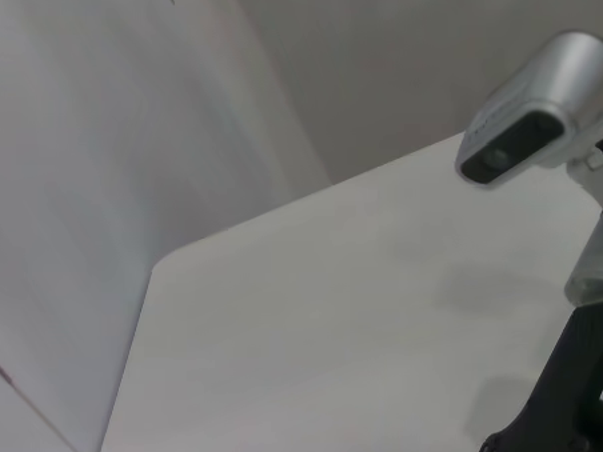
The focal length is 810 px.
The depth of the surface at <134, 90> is 88 cm.
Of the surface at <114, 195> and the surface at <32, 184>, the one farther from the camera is the surface at <114, 195>.
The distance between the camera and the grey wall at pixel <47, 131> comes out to 69 cm.
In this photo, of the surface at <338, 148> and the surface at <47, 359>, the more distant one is the surface at <338, 148>.
